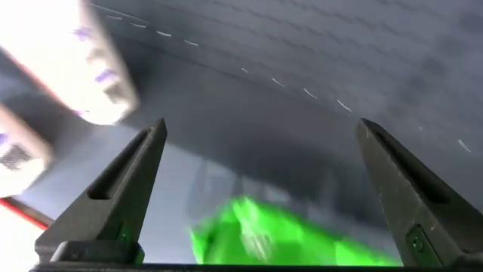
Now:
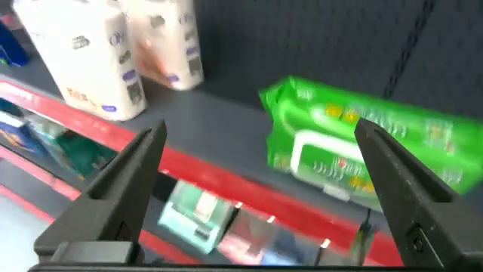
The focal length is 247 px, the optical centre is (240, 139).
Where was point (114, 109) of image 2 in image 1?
out of view
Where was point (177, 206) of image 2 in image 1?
hidden
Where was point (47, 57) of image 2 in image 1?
out of view
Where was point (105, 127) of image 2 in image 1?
out of view
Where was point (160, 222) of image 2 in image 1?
hidden
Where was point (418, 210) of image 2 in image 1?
on the gripper
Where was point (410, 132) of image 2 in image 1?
out of view
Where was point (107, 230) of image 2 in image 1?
on the gripper
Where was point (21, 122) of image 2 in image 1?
out of view
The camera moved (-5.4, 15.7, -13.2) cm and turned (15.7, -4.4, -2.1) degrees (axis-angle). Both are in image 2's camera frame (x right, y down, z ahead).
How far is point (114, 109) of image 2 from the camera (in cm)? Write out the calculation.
Match in image 1: out of view, so can't triangulate
Depth ≈ 38.4 cm
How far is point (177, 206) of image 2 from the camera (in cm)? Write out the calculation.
Match in image 1: hidden, so can't triangulate
Depth ≈ 67.3 cm
